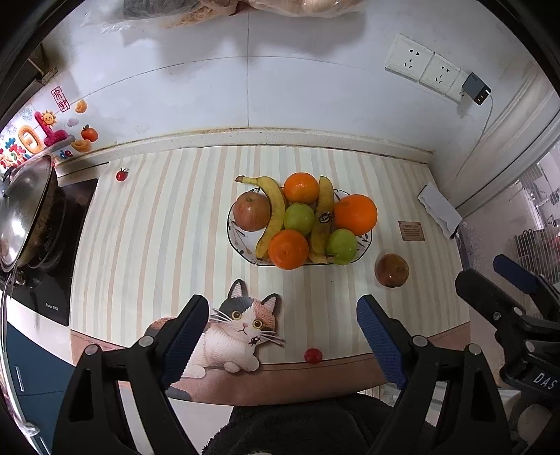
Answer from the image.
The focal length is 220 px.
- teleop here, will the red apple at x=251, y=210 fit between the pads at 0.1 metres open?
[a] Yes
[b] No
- a
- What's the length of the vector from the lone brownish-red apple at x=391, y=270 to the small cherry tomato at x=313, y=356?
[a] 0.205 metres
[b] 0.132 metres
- a
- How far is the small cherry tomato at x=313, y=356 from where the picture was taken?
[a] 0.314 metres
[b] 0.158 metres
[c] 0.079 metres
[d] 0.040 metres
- a
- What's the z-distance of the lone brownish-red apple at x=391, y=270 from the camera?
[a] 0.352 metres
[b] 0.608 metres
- a
